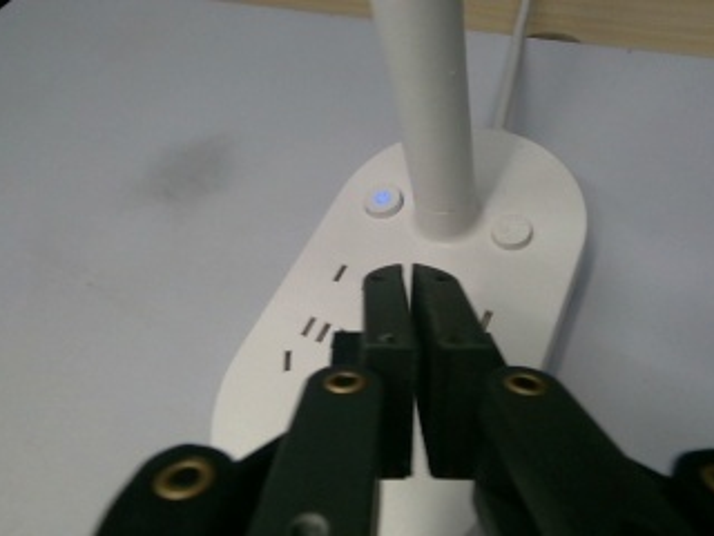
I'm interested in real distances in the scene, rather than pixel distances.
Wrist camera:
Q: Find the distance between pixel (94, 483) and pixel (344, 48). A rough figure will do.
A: 0.28 m
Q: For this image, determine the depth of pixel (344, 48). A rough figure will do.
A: 0.32 m
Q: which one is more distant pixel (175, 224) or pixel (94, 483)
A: pixel (175, 224)
